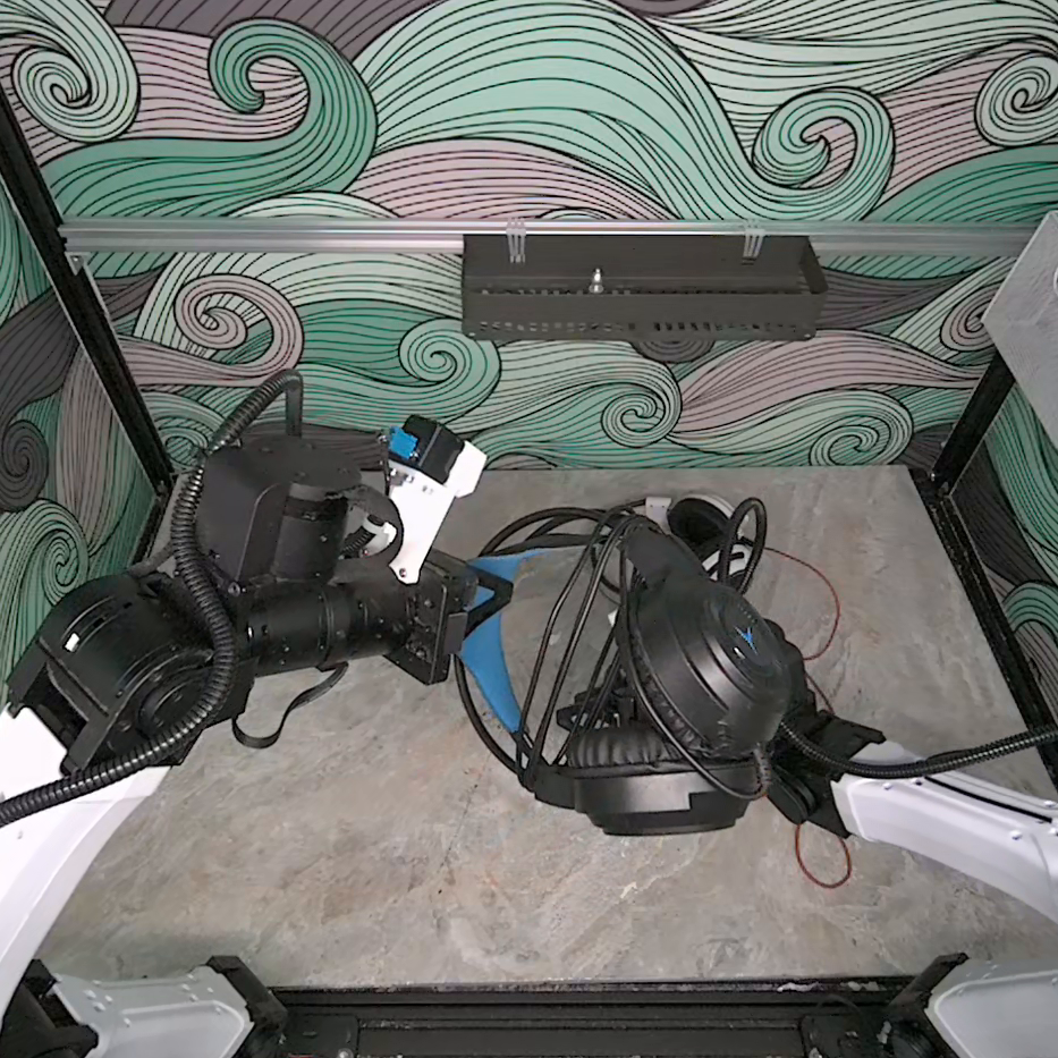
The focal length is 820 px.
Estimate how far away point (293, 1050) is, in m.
0.745
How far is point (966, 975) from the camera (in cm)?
63.7
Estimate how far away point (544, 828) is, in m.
0.895
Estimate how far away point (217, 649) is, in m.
0.372
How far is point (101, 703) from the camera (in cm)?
35.1
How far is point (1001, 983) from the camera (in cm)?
57.9
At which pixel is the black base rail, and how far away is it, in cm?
(856, 1031), 76.3 cm
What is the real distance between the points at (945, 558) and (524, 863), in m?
0.732
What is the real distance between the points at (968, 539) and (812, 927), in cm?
68.6
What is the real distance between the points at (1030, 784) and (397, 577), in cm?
83.2
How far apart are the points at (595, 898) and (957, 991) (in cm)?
34.0
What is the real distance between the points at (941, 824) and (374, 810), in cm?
58.3
